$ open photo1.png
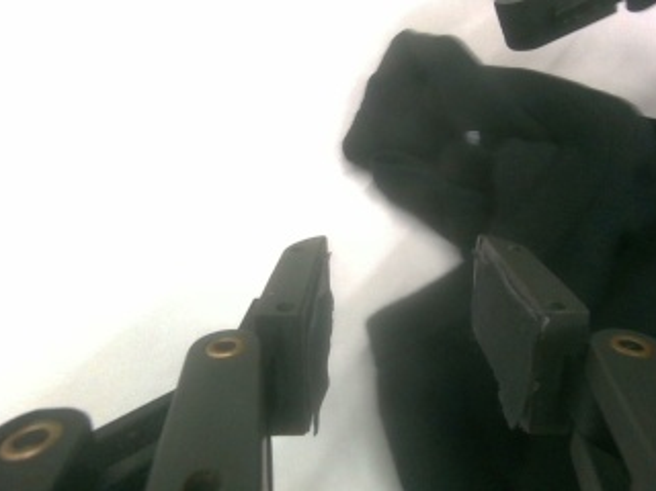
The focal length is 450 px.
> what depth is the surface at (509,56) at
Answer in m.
Around 0.252 metres.
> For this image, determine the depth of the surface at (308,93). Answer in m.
0.220 metres or so.
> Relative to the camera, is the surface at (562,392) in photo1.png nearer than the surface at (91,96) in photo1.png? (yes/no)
Yes
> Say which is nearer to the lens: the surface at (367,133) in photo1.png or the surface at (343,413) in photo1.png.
The surface at (343,413) in photo1.png, it seems.
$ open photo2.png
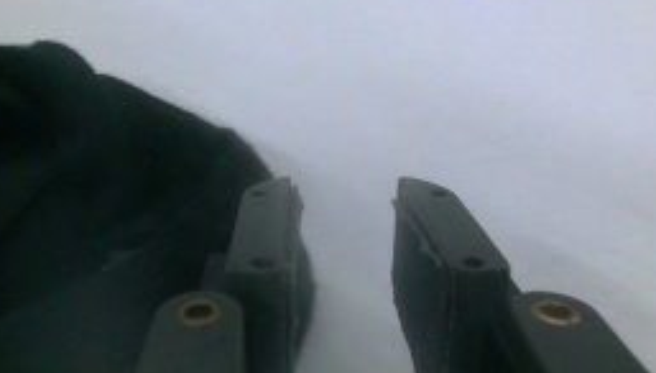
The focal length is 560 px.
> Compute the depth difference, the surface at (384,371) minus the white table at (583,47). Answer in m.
Depth difference is -0.062 metres.
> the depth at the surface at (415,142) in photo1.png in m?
It's roughly 0.184 metres from the lens.
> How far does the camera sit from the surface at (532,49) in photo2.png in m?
Roughly 0.192 metres from the viewpoint.
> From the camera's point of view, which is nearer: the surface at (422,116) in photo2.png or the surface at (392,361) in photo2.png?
The surface at (392,361) in photo2.png is closest.
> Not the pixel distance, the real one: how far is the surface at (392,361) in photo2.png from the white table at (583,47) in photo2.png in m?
It's about 0.129 metres.
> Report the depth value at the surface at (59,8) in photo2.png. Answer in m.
Estimated at 0.217 metres.
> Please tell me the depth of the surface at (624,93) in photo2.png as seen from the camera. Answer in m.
0.179 metres.
